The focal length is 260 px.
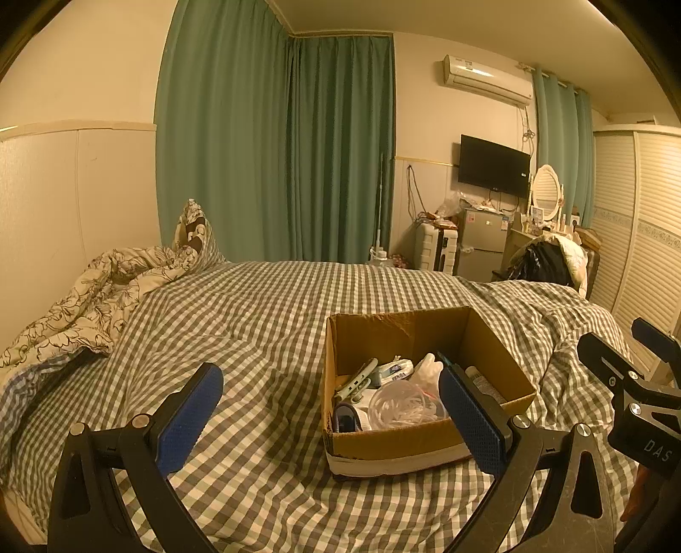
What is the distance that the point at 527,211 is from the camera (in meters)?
1.802

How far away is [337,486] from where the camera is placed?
22.9cm

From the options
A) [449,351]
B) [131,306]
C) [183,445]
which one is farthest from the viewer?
[131,306]

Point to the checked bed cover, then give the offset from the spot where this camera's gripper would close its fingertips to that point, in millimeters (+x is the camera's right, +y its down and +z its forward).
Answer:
(254, 323), offset (-148, 27, 364)

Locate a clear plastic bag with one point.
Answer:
[405, 408]

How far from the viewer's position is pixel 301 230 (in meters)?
2.393

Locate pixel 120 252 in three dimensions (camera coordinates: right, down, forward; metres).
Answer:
(-0.546, -0.102, 0.512)

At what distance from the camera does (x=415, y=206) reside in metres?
2.127

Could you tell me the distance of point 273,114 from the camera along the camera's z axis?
5.425 feet

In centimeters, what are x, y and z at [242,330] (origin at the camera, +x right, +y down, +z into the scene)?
(-16.8, 7.5, 47.7)

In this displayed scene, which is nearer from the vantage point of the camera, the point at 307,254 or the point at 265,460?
the point at 265,460

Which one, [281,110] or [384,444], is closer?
[384,444]

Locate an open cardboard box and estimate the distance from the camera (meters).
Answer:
[396,441], 0.191 meters

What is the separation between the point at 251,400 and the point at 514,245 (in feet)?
7.475

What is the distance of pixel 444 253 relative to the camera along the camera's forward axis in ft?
5.928

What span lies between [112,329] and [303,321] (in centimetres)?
40.4

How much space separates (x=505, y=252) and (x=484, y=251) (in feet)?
0.821

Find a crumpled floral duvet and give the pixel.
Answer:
(84, 307)

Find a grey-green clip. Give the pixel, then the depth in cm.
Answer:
(356, 379), 29.2 cm

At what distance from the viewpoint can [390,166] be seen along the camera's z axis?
205.1 centimetres

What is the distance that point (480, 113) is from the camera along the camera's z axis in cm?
165.6

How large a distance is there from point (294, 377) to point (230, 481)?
0.222 metres
